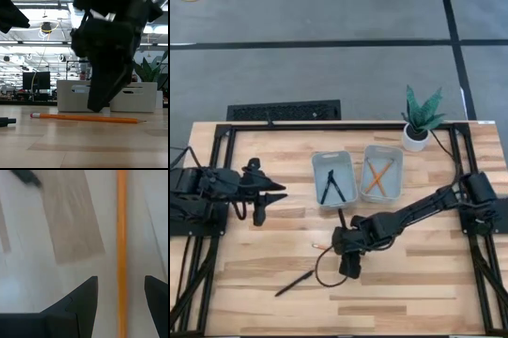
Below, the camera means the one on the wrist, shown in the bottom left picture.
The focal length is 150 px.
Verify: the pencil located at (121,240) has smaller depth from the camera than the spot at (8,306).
yep
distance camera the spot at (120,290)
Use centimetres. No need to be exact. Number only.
12
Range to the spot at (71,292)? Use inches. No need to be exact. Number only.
3
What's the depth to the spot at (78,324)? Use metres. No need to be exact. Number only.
0.06
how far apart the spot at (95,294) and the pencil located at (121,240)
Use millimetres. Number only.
50
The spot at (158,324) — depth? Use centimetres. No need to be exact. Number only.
8
